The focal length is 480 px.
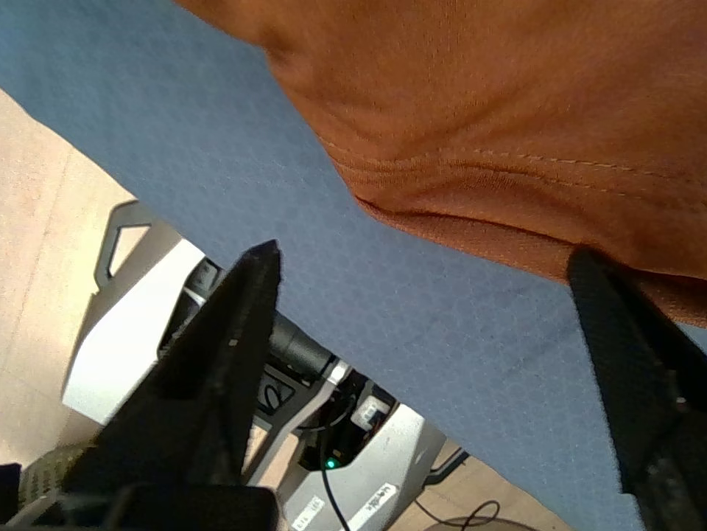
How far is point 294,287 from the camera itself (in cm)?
18.5

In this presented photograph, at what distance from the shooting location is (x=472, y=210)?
0.128 meters

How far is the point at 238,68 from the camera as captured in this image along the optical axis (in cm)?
14.9

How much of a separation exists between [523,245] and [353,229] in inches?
2.46

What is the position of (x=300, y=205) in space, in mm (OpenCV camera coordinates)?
(-18, -21, 169)

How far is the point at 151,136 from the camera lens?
0.572 ft

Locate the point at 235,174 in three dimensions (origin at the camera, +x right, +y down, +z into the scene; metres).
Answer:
(-0.041, -0.032, 0.171)

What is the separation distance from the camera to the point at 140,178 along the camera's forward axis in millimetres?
187

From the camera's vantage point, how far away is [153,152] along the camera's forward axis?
7.01 inches

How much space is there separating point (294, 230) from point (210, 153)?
3.9 cm

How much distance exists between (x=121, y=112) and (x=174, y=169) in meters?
0.026

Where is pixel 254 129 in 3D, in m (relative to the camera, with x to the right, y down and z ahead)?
(-0.032, -0.045, 0.159)

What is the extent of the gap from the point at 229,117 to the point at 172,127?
0.024m

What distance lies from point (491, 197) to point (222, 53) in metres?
0.093

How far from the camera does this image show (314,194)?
0.165 meters

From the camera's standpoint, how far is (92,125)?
0.600 ft

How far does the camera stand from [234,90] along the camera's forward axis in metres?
0.154
